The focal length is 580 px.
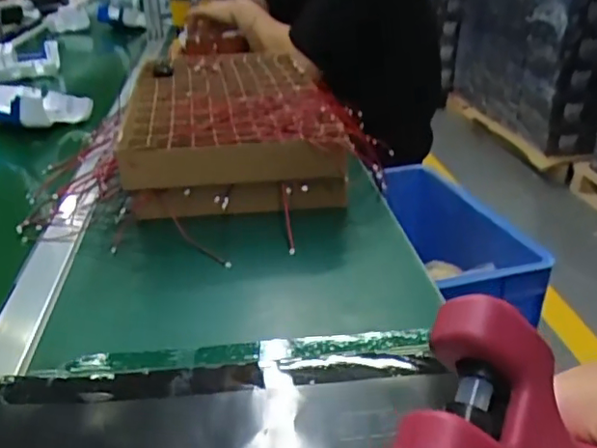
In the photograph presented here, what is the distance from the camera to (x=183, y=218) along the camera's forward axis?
25.39 inches

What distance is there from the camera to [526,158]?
2.520 metres

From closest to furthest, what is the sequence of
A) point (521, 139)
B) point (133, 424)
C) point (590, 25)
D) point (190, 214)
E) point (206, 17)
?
1. point (133, 424)
2. point (190, 214)
3. point (206, 17)
4. point (590, 25)
5. point (521, 139)

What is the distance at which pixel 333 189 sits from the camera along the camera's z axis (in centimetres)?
66.2

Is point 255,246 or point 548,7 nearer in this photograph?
point 255,246

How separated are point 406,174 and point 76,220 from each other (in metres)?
0.756

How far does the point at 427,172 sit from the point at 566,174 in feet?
5.132

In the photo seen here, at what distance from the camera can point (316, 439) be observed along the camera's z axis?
0.381 m

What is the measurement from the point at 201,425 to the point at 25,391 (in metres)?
0.138

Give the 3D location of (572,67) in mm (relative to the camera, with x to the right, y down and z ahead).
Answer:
(1034, -593, 2271)

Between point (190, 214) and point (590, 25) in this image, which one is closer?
point (190, 214)

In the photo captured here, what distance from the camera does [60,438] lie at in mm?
373

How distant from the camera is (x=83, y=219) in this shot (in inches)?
25.53

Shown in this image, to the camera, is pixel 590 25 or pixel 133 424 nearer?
pixel 133 424

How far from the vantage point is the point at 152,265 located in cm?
59.0

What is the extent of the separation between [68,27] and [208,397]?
5.945 ft

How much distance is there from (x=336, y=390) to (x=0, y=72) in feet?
3.942

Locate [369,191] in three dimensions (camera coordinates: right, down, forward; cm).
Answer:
(8.5, -3.9, 70.3)

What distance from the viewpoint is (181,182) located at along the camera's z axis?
61.3 centimetres

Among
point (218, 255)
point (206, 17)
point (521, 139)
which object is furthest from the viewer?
point (521, 139)

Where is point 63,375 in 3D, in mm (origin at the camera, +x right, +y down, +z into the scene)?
(-180, 115, 433)

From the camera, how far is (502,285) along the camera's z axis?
0.868 metres

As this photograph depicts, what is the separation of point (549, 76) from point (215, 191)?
225.0 centimetres
